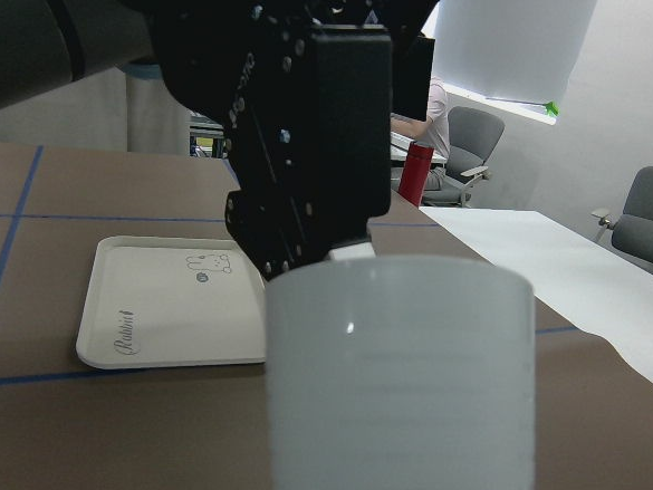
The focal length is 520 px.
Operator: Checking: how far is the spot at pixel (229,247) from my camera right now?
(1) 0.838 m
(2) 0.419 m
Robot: (1) 0.838 m
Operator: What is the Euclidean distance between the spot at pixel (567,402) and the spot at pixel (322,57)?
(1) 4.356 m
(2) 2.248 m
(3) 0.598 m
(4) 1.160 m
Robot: (3) 0.598 m
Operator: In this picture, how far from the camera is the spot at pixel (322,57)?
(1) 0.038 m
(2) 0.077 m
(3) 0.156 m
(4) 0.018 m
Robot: (3) 0.156 m
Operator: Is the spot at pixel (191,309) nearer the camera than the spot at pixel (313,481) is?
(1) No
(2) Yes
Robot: (1) No
